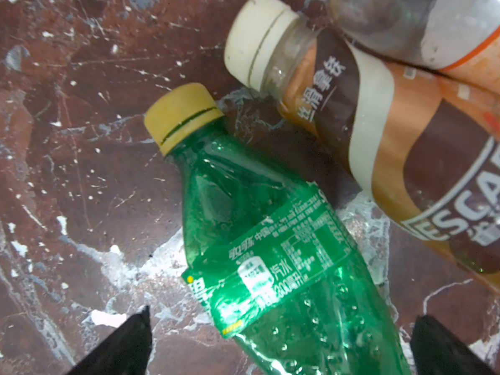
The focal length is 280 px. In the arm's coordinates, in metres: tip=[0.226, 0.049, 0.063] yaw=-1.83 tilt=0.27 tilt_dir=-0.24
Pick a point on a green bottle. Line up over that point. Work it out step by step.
Green bottle: pixel (278, 278)
Going straight down, the gripper lands at: (280, 291)
Gap right in the picture ≈ -0.001 m
Gap up in the picture ≈ 0.005 m
Picture right, in the arm's axes = (cos(yaw), sin(yaw)) = (cos(-1.83), sin(-1.83)) = (-0.256, -0.967)
Picture up, in the arm's axes = (-sin(yaw), cos(yaw)) = (0.967, -0.256)
Move = gap right · picture right + gap up · picture up = -0.001 · (-0.256, -0.967) + 0.005 · (0.967, -0.256) = (0.005, 0.000) m
New position = tip + move = (0.226, 0.049) + (0.005, 0.000) = (0.231, 0.049) m
Distance to move = √(0.005² + 0.000²) = 0.005 m
Lined up to begin with (within 0.02 m)? 0.005 < 0.02, so yes
